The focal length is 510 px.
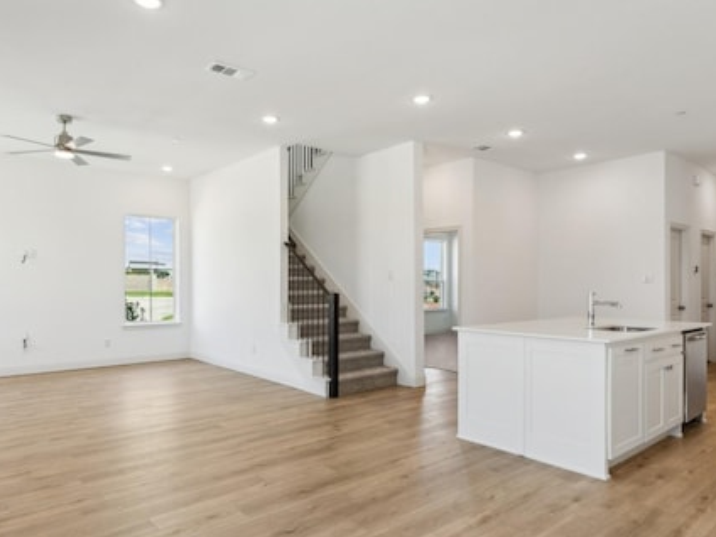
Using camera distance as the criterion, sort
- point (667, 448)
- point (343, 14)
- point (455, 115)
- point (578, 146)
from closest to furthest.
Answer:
point (343, 14) → point (667, 448) → point (455, 115) → point (578, 146)

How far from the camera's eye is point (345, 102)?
16.3 ft

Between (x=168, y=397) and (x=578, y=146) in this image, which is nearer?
(x=168, y=397)

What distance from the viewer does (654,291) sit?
700 cm

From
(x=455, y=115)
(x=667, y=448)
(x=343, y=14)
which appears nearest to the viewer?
(x=343, y=14)

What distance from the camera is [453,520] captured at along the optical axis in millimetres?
2806

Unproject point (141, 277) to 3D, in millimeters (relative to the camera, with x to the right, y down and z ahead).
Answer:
(-3633, 162, 8353)

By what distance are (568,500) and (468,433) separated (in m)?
1.19

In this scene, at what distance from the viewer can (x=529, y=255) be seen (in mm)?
8292

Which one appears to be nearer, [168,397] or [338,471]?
[338,471]

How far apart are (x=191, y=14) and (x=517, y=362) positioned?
10.9 feet

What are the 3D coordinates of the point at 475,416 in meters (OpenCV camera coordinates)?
(0.96, 1.22, 4.20)

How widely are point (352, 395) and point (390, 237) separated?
6.92ft

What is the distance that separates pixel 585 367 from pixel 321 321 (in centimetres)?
396

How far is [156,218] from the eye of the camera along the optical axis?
855cm

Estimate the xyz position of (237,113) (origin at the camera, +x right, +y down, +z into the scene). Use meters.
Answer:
(-1.26, -1.59, 5.29)

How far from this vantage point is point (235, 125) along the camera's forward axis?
5.70 m

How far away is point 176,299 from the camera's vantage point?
28.3 ft

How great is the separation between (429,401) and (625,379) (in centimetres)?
236

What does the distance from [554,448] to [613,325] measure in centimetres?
139

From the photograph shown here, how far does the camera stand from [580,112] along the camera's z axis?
5.38 m

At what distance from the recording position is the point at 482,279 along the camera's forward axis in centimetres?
741

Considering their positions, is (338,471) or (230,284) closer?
(338,471)
